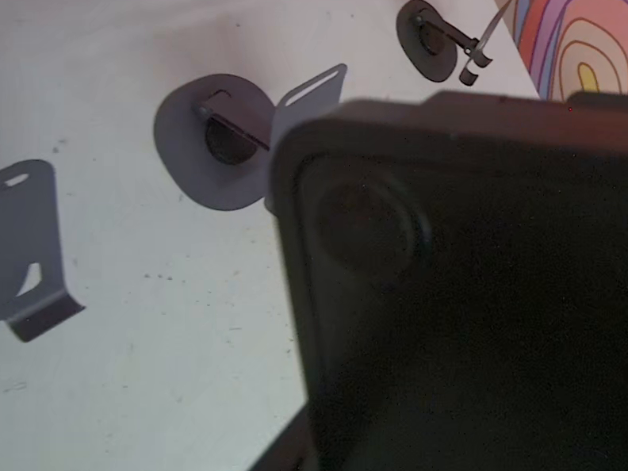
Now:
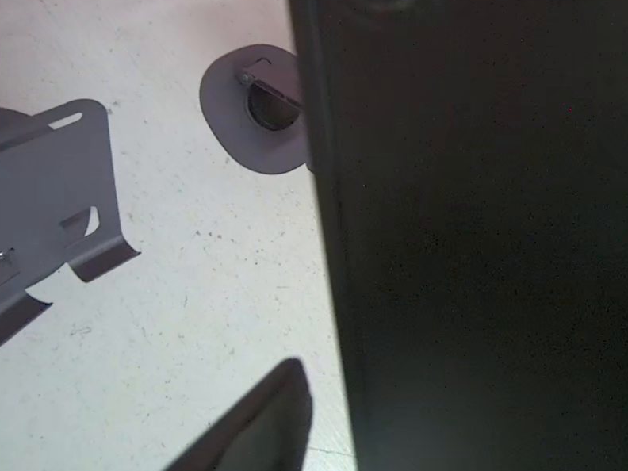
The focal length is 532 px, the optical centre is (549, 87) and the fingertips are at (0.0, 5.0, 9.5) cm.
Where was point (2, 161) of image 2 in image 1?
out of view
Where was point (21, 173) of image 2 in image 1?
out of view
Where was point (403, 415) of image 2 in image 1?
out of view
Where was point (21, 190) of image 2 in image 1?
out of view
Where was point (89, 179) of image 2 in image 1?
[32, 239]
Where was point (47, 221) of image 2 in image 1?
out of view
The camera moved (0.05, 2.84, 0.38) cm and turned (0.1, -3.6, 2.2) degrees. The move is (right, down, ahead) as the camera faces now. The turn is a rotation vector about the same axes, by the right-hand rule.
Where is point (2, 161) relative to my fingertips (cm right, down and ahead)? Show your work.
Match in image 1: out of view, so can't triangulate
Depth by eye ≈ 18.5 cm
Right of the camera ≈ -19.1 cm
Down from the camera ≈ 2.4 cm
From the fingertips = (right, down, depth) - fingertips = (-19.1, 2.4, 18.5) - (0.0, 5.0, 9.5) = (-19.1, -2.6, 9.0) cm
Is that point where the fingertips would close? no
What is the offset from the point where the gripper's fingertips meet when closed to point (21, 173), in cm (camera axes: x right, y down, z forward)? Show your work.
Match in image 1: out of view, so can't triangulate
Depth by eye ≈ 19.2 cm
Right of the camera ≈ -19.1 cm
Down from the camera ≈ 2.9 cm
From the fingertips = (right, down, depth) - fingertips = (-19.1, 2.9, 19.2) - (0.0, 5.0, 9.5) = (-19.1, -2.1, 9.7) cm
Is that point where the fingertips would close? no
